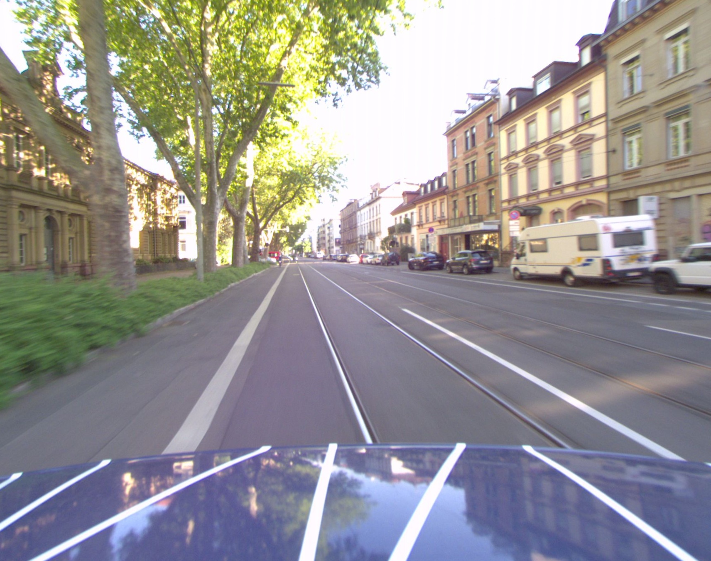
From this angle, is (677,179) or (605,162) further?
(605,162)

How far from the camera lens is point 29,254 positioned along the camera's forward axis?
19.5 meters

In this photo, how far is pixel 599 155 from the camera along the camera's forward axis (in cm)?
2259

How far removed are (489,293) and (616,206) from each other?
1213 centimetres

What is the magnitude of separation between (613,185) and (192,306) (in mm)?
22684

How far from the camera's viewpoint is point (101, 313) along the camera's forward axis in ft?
21.3

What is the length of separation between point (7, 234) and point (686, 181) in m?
32.4

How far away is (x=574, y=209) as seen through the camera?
2477 cm

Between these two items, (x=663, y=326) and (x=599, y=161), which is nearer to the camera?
(x=663, y=326)

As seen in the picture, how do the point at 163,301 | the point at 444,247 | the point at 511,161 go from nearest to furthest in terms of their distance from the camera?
the point at 163,301 < the point at 511,161 < the point at 444,247

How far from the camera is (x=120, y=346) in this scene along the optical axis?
22.3 ft

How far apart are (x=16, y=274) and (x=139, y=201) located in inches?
786

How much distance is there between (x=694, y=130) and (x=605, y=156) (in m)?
4.90

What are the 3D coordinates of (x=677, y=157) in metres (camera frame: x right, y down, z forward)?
(15.37, -5.97, 18.74)

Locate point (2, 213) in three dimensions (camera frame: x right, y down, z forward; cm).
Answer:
(-1734, -331, 1733)

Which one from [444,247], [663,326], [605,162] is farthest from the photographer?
[444,247]

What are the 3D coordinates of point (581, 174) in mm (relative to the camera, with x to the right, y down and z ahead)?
(14025, -6683, 24067)

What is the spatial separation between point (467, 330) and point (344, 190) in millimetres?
39753

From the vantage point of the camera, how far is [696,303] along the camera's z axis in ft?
39.8

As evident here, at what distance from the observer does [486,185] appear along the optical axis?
34.8m

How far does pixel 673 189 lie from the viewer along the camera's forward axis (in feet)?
60.5

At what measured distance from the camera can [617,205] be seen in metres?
21.5
